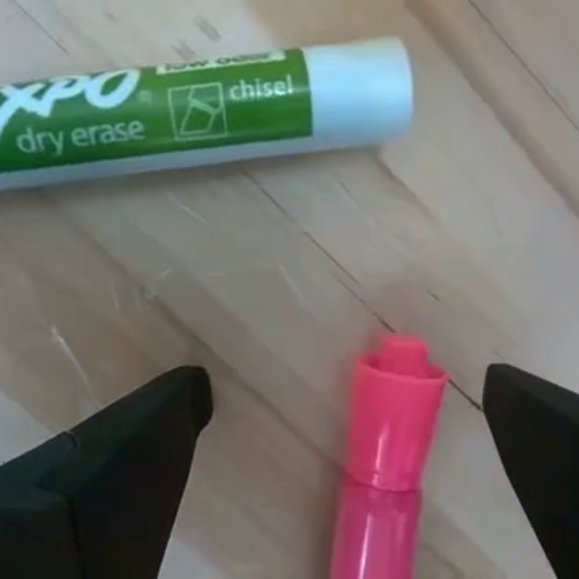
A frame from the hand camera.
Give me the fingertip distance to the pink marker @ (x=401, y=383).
2.2 cm

